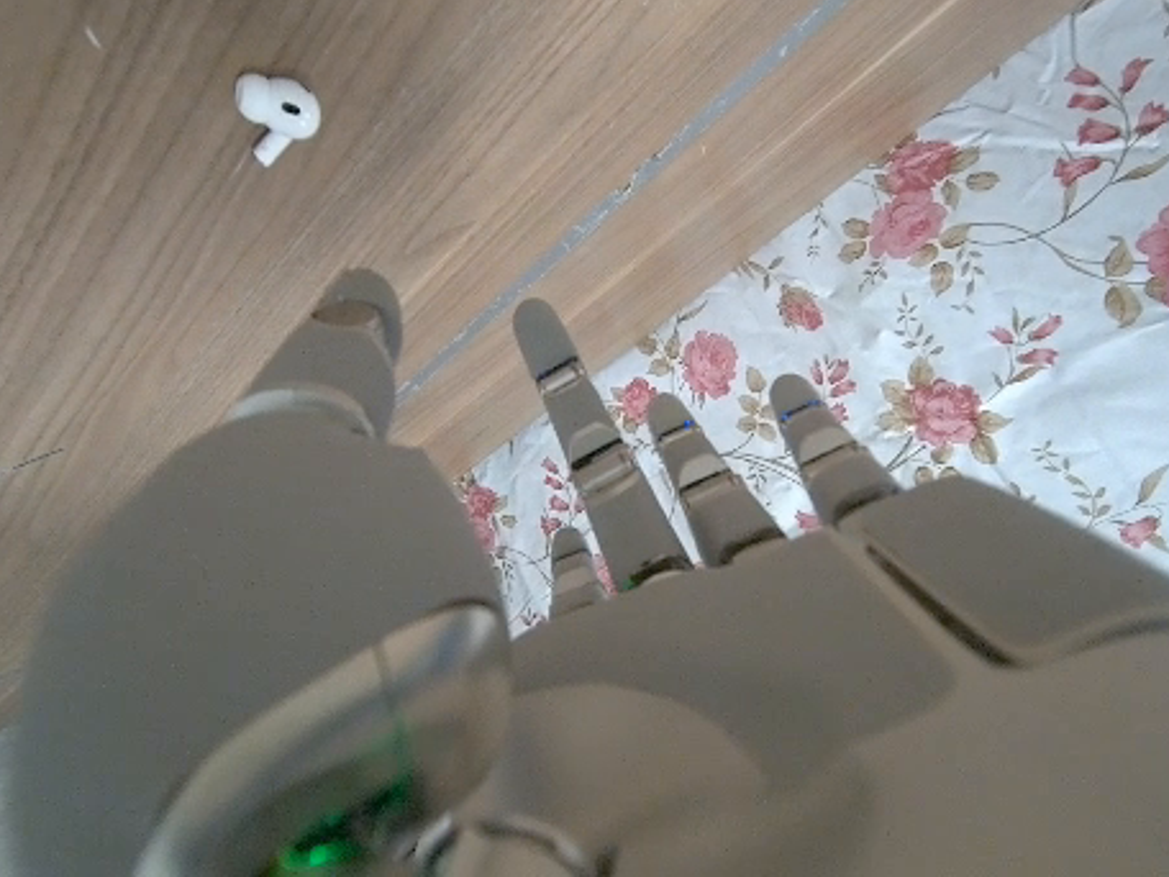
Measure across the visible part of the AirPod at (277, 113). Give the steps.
True span ≈ 2.1 cm
Endpoints: (252, 122), (318, 100)
Span in the image = sqrt((318 - 252)^2 + (122 - 100)^2) = 70 px
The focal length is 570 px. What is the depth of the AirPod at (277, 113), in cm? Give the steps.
Distance = focal length * true span / span in the image = 570 * 2.1 / 70 = 17.1 cm
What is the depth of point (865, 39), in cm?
33.3
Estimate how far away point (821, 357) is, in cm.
54.4
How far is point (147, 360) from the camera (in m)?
0.257
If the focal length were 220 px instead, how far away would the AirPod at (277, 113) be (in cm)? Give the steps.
Distance = focal length * true span / span in the image = 220 * 2.1 / 70 = 6.6 cm
